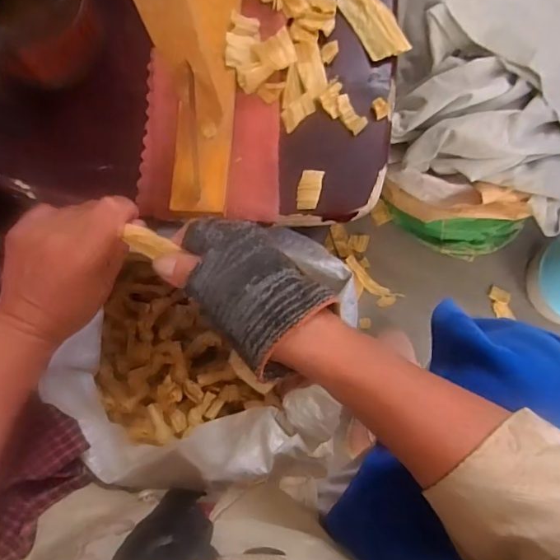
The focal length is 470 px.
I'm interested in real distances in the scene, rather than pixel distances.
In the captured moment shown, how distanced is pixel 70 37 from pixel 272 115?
7.26 inches

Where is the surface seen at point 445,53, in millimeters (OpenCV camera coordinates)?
(227, -310, 686)

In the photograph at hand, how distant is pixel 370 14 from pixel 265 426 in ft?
1.318

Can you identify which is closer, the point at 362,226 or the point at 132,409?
the point at 132,409

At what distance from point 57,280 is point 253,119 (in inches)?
8.71

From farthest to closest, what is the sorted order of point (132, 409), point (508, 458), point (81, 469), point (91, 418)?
point (132, 409)
point (91, 418)
point (81, 469)
point (508, 458)

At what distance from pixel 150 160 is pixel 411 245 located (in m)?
0.549

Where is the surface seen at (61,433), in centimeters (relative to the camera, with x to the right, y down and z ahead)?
(-19.8, 13.9, 40.1)

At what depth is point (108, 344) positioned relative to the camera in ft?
1.902

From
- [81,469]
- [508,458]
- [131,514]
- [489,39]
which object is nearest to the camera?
[508,458]

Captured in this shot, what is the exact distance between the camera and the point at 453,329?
393 mm

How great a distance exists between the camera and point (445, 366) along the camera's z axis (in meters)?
0.398

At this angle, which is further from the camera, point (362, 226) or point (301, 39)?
point (362, 226)

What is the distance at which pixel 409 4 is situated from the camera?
738 millimetres

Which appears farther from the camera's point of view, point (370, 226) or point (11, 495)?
point (370, 226)

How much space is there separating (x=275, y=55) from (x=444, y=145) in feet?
1.128

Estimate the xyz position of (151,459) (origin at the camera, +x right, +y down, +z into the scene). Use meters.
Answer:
(-0.126, 0.177, 0.437)

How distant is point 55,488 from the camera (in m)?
0.397

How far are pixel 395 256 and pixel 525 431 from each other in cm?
59.4

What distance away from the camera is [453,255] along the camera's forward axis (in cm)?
84.5

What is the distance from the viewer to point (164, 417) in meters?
0.553

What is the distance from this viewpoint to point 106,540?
0.321m

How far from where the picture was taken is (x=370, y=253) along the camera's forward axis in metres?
0.850
